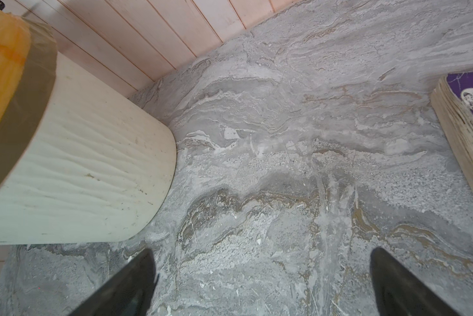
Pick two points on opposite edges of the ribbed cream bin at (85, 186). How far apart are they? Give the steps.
True size ≈ 18.8 cm
Edges: (22, 154), (146, 224)
Size in pixels = √((146 - 22)² + (224 - 154)²) = 142 px
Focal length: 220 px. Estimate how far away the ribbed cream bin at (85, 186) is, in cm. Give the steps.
Distance from the camera = focal length · true size / size in pixels = 220 · 18.8 / 142 = 29.1 cm
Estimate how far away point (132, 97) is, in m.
0.57
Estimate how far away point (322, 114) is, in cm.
29.6
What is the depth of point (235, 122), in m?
0.36
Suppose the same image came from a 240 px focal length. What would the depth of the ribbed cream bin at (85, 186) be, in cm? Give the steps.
Distance from the camera = focal length · true size / size in pixels = 240 · 18.8 / 142 = 31.8 cm
